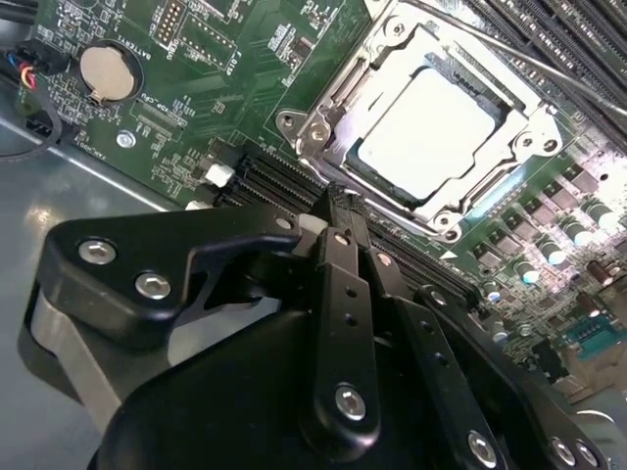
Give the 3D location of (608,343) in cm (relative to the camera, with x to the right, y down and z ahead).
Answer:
(16.0, 5.9, 20.7)

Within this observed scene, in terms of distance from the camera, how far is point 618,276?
0.196 meters

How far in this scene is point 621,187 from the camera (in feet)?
0.556

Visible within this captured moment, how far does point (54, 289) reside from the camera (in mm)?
67

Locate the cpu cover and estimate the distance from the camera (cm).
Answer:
[328,121], 15.2 cm

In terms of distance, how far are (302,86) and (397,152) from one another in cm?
4.5

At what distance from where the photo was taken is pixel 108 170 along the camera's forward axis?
0.171 m

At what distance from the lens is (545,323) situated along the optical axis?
21.8cm

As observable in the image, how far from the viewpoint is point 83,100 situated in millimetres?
156

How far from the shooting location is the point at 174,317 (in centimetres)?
6.9

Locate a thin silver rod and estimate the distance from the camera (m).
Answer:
(549, 71), 0.143 m

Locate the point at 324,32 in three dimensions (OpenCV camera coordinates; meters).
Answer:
(0.005, -0.073, 0.140)

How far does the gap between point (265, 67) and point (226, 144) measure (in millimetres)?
33

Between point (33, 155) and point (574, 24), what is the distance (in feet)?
0.658

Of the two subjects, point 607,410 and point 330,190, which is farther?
point 607,410

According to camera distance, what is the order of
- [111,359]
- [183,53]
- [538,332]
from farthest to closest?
1. [538,332]
2. [183,53]
3. [111,359]

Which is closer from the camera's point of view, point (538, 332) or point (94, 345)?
point (94, 345)

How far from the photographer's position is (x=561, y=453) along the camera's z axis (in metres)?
0.076

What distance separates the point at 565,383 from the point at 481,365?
0.151m
